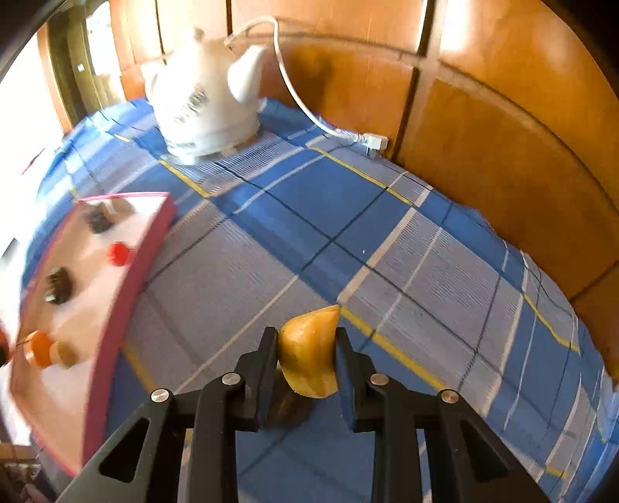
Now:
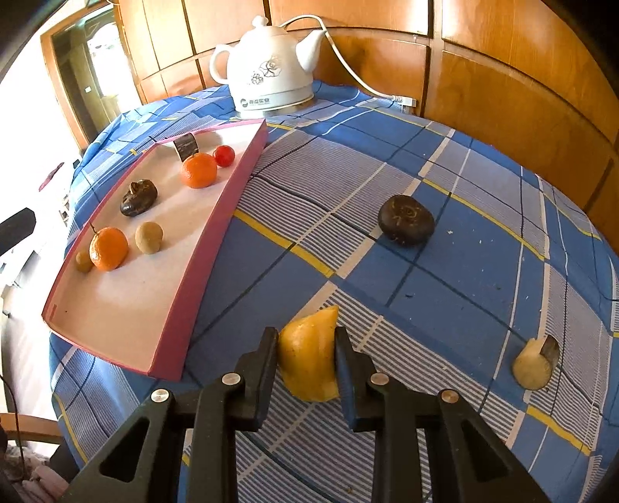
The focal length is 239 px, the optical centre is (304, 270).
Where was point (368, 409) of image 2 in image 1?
on the gripper
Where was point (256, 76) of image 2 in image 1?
[177, 117]
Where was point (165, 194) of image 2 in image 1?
[79, 283]
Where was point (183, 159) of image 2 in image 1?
[98, 233]
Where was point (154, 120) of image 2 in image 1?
[113, 131]
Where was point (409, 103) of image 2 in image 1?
[377, 144]
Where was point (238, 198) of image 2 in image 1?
[124, 324]
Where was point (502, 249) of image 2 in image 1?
hidden
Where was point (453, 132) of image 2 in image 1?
[426, 193]
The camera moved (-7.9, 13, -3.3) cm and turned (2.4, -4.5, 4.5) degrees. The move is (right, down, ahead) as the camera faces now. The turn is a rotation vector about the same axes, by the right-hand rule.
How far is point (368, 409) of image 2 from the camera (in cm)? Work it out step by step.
Match in image 1: it moves with the camera, so can't triangulate
Depth by eye: about 6.7 cm
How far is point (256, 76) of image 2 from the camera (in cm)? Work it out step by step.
Match in image 1: (177, 117)
Lens distortion: too large to triangulate
Depth by eye: about 27.3 cm
